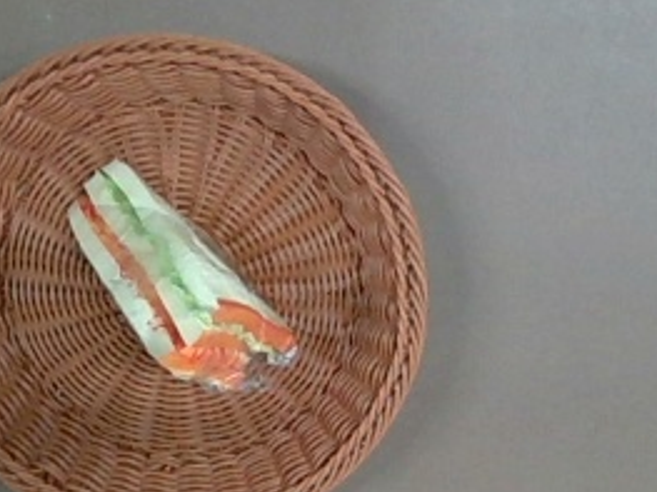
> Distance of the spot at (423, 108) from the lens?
Roughly 590mm
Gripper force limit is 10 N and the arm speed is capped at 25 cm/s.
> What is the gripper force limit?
10 N
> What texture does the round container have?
It has a woven, wicker-like texture with a braided rim.
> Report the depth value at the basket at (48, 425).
Roughly 589mm
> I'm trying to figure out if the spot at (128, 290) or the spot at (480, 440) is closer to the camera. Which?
The spot at (128, 290)
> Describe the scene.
A round brown wicker basket sits on a plain grey surface, partly cut off at the left edge. Inside it lies a single wrapped item with white, green and orange-red colouring, which looks like a packaged sandwich or wrap.
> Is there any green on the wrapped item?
Yes, there is a light green strip along it.
